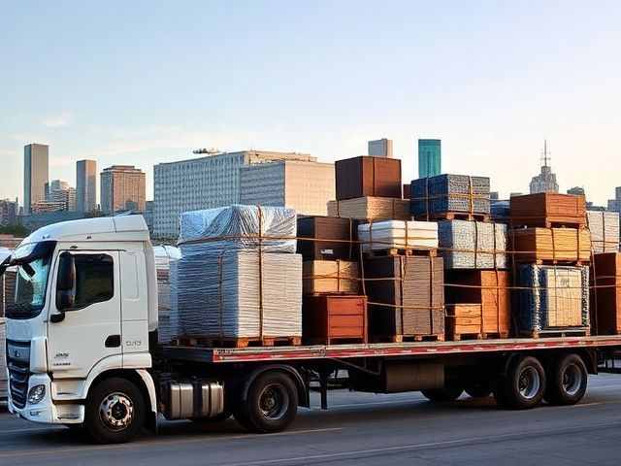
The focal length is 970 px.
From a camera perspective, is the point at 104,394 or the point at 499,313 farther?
the point at 499,313

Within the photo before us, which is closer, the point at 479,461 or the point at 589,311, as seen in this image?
the point at 479,461

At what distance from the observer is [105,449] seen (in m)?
12.8

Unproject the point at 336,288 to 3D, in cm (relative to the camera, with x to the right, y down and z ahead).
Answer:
(41, 89, 1556)

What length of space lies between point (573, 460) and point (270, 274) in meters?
5.13

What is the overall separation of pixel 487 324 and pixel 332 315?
3.50 metres

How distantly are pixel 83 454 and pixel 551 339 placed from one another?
29.8ft

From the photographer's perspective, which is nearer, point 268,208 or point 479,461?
point 479,461

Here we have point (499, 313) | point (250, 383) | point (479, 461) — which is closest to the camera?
point (479, 461)

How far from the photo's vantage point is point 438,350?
16143 millimetres

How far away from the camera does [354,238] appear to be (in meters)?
16.4

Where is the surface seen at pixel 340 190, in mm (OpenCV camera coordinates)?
(533, -760, 17476)

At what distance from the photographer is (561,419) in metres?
16.1

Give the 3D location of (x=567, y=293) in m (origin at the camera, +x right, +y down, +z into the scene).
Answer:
(4.78, 1.13, 17.95)

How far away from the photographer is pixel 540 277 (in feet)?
57.6

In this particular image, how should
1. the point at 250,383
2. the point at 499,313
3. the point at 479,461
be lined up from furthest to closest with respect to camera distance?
the point at 499,313 > the point at 250,383 > the point at 479,461

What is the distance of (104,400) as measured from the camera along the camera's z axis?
13.2 metres

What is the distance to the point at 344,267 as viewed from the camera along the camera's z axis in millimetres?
15732

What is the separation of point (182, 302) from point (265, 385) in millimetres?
1908

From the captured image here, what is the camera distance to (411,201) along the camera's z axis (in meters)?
17.4

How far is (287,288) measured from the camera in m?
14.6

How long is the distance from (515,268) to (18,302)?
29.1ft

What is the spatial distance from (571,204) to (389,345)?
5223 millimetres
